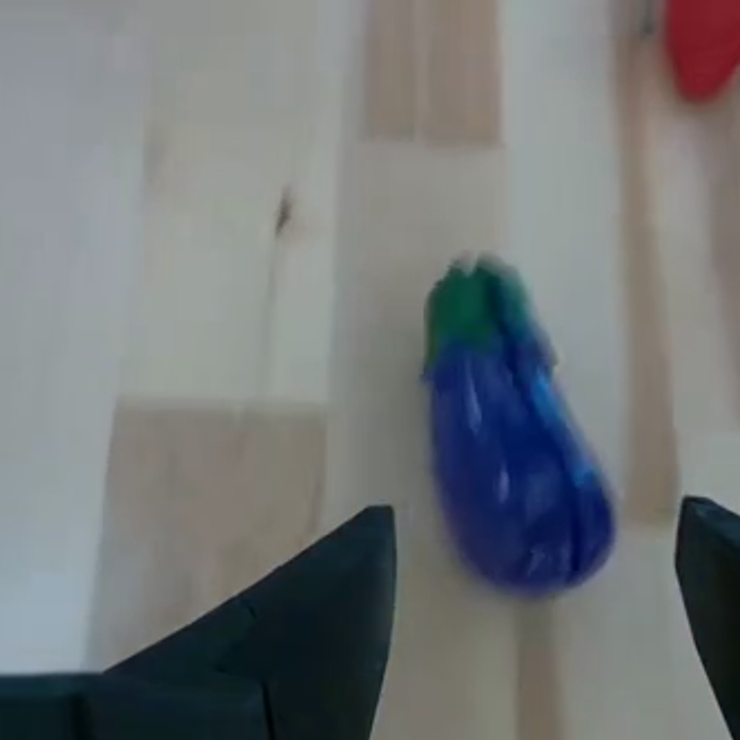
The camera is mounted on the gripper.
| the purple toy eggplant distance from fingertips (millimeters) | 34 |
